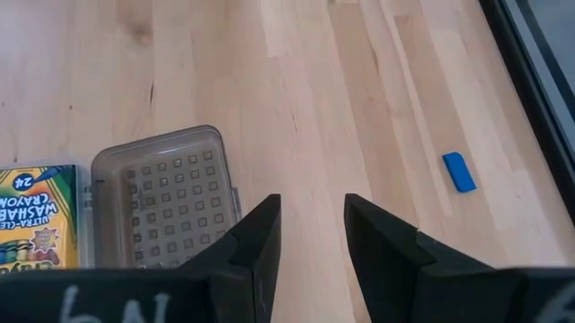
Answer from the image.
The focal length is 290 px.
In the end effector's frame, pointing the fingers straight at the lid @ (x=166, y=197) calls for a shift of 13.5 cm left and 8.7 cm down.
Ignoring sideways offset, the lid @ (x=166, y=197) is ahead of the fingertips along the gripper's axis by 17.6 cm.
